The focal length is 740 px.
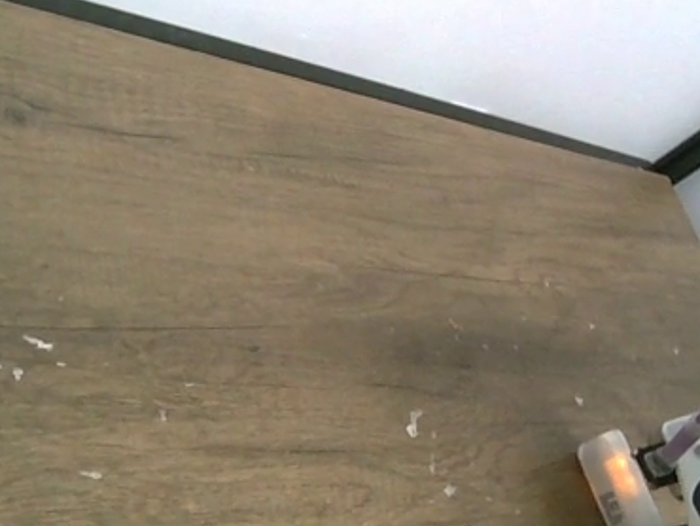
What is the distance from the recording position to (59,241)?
1.292ft

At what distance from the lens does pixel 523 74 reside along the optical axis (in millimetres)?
733

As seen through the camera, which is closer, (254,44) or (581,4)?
(254,44)

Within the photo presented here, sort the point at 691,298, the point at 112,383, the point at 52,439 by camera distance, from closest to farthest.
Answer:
the point at 52,439
the point at 112,383
the point at 691,298

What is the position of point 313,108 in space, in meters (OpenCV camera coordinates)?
(-0.030, -0.119, 0.582)

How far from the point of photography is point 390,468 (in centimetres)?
44.4

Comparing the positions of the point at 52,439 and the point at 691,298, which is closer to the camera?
the point at 52,439

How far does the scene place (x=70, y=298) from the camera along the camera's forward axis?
38.1 cm

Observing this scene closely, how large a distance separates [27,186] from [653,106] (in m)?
0.68

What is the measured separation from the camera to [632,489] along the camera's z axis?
1.620 feet

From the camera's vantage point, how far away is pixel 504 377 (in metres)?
0.55

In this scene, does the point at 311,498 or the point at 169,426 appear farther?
the point at 311,498

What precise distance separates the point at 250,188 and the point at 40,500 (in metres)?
0.25

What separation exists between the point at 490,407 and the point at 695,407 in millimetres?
262

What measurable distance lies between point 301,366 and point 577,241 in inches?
14.34

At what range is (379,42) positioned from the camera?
0.65 m

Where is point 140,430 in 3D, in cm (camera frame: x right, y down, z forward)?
(-10.6, 8.5, 36.5)

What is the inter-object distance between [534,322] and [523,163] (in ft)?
0.61

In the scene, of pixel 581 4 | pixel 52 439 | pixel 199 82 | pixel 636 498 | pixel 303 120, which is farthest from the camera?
pixel 581 4

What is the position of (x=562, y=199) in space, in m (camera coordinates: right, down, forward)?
(0.203, -0.060, 0.730)

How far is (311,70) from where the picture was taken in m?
0.64

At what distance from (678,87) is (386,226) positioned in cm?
44.4

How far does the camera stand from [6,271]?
14.47 inches
